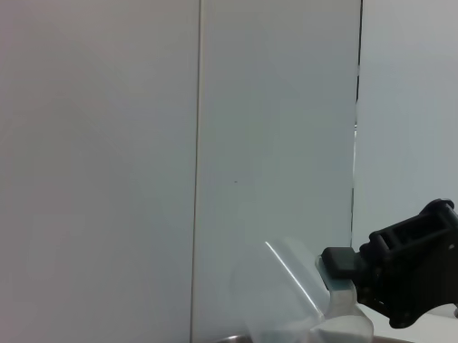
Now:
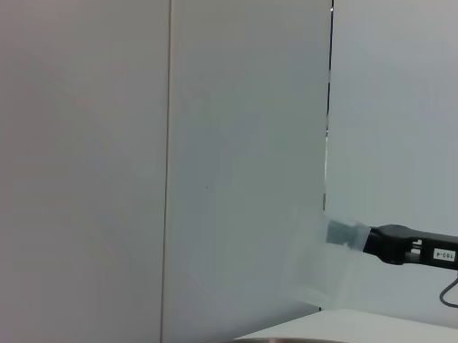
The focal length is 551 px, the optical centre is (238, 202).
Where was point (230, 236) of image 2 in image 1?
[259, 231]
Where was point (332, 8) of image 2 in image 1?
[361, 4]
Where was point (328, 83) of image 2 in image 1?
[357, 77]
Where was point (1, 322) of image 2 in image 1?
[38, 312]
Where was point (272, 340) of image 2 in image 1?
[304, 333]
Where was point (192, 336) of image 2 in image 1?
[222, 328]
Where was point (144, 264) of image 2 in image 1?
[175, 257]
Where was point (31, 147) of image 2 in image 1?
[67, 142]
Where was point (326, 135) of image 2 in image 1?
[355, 129]
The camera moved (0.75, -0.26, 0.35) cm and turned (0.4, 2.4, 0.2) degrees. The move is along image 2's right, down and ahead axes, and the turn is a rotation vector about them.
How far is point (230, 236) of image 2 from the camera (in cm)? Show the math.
Same point in image 1: (259, 231)
Lens distortion: small
Without the rotation = (259, 231) rotated by (-0.4, -2.4, -0.2) degrees = (236, 235)
Disparity in x = 236 - 230 = 6 px, too small to triangulate
Estimated depth ≈ 75.4 cm
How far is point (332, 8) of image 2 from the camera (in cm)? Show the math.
Same point in image 1: (361, 4)
Lens distortion: small
Without the rotation = (361, 4) rotated by (-0.4, -2.4, -0.2) degrees = (336, 10)
Disparity in x = 336 - 332 = 4 px, too small to triangulate
Estimated depth ≈ 93.1 cm
